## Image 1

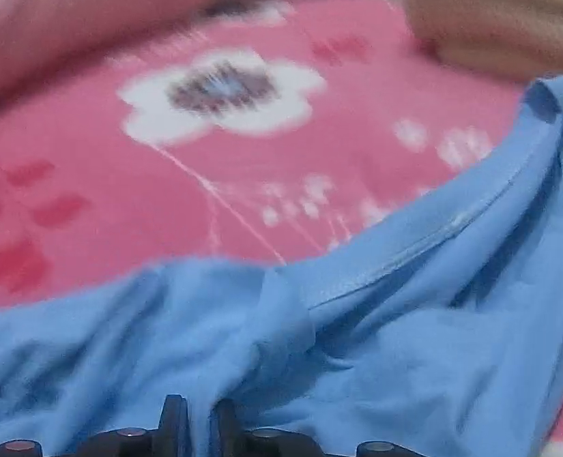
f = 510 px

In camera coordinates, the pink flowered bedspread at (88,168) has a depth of 42cm.
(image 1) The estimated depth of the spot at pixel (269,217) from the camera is 34cm.
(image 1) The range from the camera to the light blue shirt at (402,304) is 19cm.
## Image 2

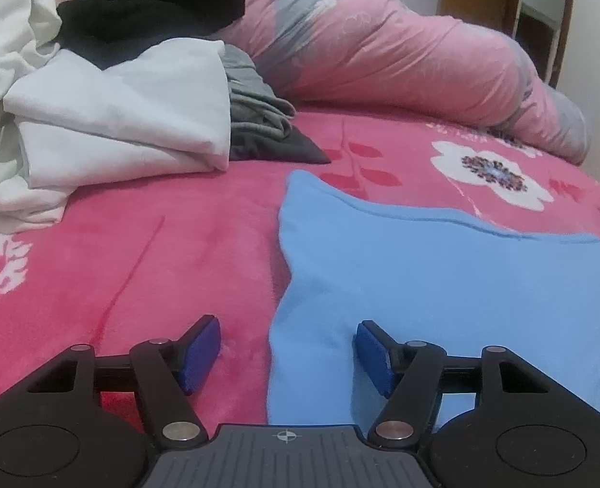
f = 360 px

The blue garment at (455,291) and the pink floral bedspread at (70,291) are 22cm apart.
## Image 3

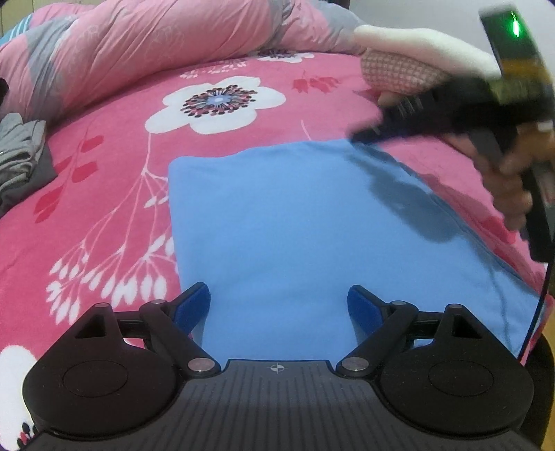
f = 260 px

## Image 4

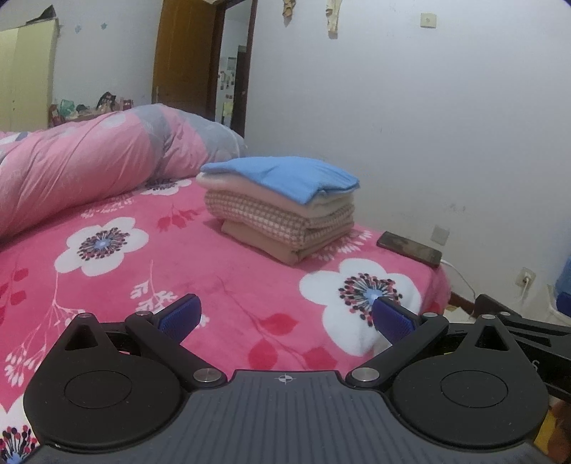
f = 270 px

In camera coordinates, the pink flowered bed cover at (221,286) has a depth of 44cm.
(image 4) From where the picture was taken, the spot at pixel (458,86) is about 89cm away.
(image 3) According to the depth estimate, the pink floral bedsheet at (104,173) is 28cm from the camera.
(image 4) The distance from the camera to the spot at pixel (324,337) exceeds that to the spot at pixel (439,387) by 30cm.
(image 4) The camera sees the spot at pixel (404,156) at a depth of 122cm.
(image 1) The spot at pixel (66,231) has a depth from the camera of 35cm.
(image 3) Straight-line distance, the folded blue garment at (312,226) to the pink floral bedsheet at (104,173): 27cm.
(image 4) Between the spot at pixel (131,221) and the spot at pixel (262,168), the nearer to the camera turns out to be the spot at pixel (262,168).
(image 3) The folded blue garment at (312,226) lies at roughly 19cm from the camera.
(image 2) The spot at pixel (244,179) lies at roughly 32cm from the camera.
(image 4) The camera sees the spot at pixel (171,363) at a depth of 7cm.
